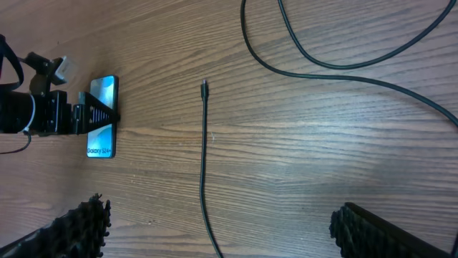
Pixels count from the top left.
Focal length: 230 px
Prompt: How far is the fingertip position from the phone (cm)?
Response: 44.4 cm

